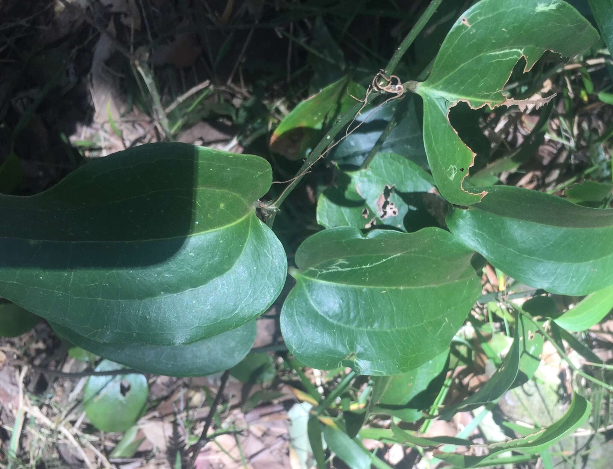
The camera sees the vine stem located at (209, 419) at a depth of 24.7 cm.
